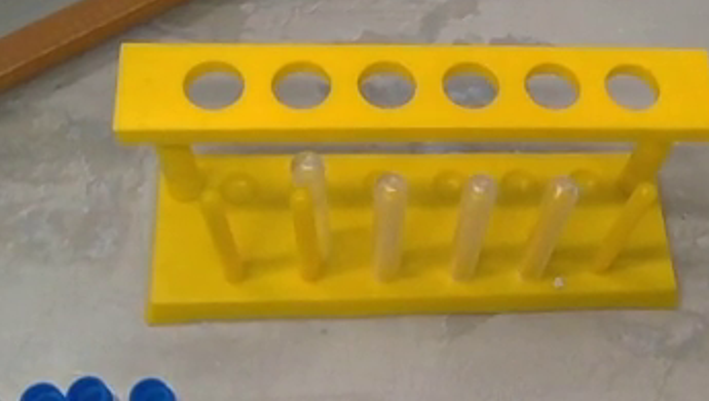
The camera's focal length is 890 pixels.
From the viewpoint of this photo, the surface at (x=619, y=371) is 14.9 inches away.
distance from the surface at (x=695, y=122) to the surface at (x=520, y=260) is roughly 3.8 inches
As for the surface at (x=695, y=122) and the surface at (x=81, y=270), the farther away is the surface at (x=81, y=270).
The surface at (x=695, y=173) sits 16.8 inches from the camera.
Measured point to point, the surface at (x=619, y=371) and the surface at (x=629, y=97) are 4.8 inches apart.
The range from the camera to the surface at (x=520, y=260) is 15.2 inches.
